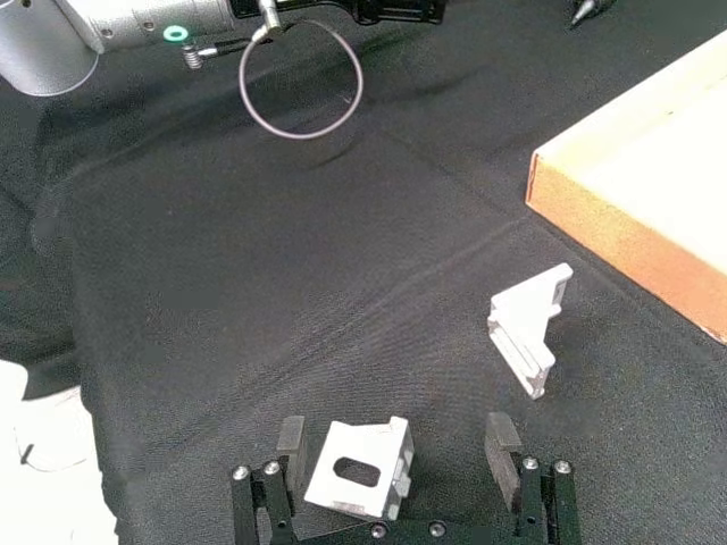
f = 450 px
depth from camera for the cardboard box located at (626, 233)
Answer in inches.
8.7 inches

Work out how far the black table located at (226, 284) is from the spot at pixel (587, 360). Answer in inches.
8.0 inches

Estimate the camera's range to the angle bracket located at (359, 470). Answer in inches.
7.9 inches

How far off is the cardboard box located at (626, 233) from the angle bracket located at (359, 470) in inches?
6.8 inches

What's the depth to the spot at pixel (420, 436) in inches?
8.1 inches

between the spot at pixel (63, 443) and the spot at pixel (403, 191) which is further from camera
the spot at pixel (63, 443)

